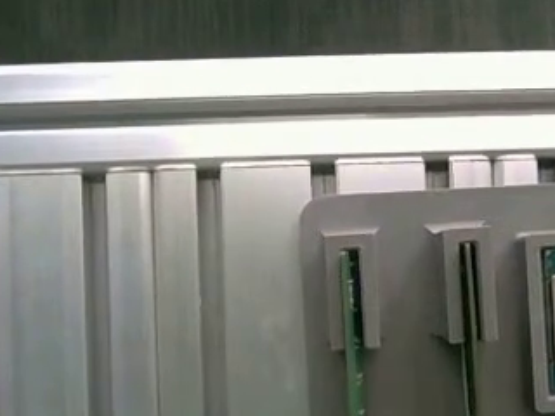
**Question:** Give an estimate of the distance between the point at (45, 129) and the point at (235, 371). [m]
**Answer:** About 0.108 meters, straight-line.

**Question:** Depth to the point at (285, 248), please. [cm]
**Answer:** It's 23.7 centimeters away.

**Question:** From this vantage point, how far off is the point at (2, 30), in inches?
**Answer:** Estimated at 45.3 inches.

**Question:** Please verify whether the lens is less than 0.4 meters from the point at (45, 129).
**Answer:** Yes.

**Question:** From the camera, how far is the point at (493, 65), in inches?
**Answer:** Around 9.4 inches.

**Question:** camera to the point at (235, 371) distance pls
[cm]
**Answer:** Estimated at 23.5 centimeters.

